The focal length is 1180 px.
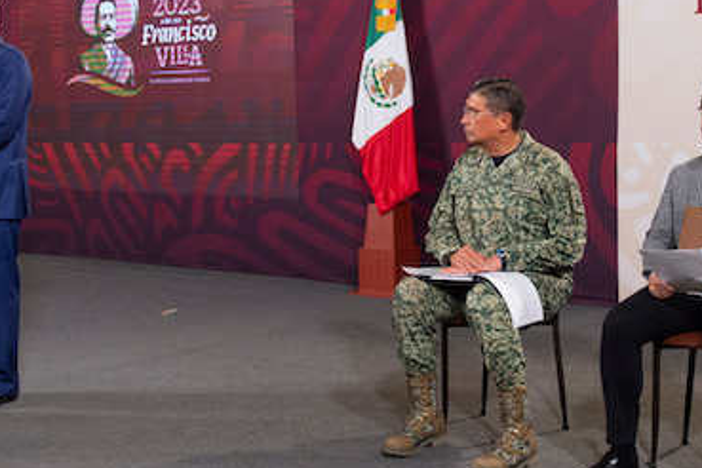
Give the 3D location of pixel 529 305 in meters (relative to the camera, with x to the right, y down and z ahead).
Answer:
(0.51, 0.20, 3.32)

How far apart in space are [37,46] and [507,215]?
5.77 meters

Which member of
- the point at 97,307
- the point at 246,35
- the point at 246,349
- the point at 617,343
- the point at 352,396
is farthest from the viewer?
the point at 246,35

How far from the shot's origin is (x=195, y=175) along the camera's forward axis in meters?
7.70

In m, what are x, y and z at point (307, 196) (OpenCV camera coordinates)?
(-0.26, -0.23, 7.20)

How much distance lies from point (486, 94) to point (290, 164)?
3.94m

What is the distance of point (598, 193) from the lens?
237 inches

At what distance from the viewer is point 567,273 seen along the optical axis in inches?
139

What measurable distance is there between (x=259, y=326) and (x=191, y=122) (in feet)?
7.94

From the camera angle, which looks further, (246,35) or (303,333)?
(246,35)

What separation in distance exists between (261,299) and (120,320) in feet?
2.91

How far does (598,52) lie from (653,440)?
10.3 feet

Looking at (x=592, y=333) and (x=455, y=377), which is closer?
(x=455, y=377)

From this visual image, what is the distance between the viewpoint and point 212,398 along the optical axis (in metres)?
4.19

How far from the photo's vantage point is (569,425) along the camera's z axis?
3.75 m

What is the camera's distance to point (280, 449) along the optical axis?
353 cm

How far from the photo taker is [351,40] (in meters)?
6.93

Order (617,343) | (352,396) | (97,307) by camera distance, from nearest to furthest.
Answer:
(617,343), (352,396), (97,307)

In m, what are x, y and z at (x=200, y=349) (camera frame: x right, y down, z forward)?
(-0.64, 0.49, 5.10)

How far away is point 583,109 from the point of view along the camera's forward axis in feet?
19.8

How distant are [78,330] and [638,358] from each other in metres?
3.22

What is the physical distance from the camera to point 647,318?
313 cm
